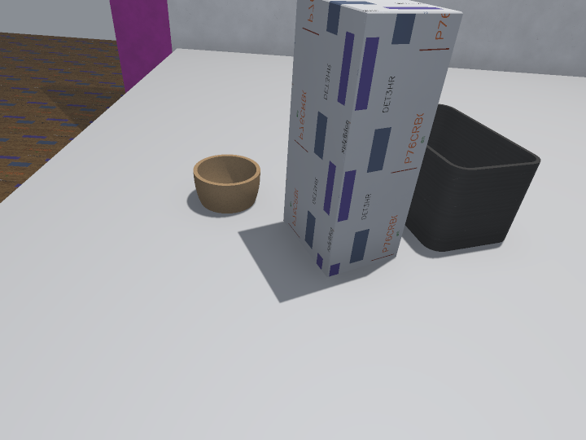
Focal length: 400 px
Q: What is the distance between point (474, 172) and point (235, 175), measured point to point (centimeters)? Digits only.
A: 23
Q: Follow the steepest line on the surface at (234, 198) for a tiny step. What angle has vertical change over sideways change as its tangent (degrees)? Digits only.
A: 84
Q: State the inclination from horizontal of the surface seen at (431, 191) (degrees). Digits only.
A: 90
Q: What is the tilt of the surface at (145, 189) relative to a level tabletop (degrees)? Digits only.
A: 0
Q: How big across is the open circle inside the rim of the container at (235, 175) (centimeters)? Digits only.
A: 6
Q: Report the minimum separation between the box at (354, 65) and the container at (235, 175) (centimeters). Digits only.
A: 4
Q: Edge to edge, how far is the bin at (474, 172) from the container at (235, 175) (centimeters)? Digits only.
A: 13
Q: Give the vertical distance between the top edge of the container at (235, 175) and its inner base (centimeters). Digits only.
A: 3
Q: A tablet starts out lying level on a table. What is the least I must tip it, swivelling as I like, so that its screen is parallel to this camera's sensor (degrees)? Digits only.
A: 55
